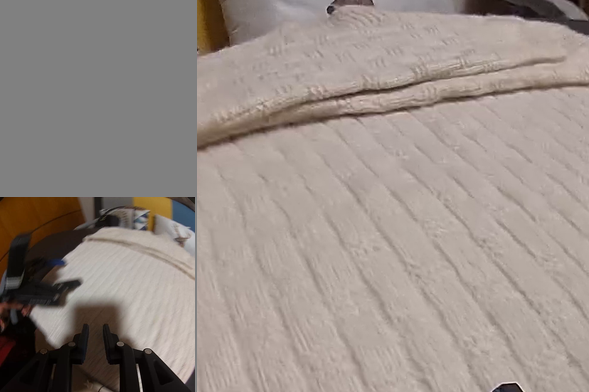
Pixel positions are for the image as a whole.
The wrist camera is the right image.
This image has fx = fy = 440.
Question: how far away is the cream ribbed knit garment at (x=406, y=238) from the surface at (x=491, y=306)
Answer: 46 mm

Question: how far away is the surface at (x=446, y=119) from the surface at (x=419, y=196)
Answer: 77 mm

Question: how far away is the surface at (x=292, y=232) from the surface at (x=397, y=181)
Answer: 57 mm

Question: how far away is the surface at (x=441, y=200) from the surface at (x=476, y=212)
Answer: 17 mm

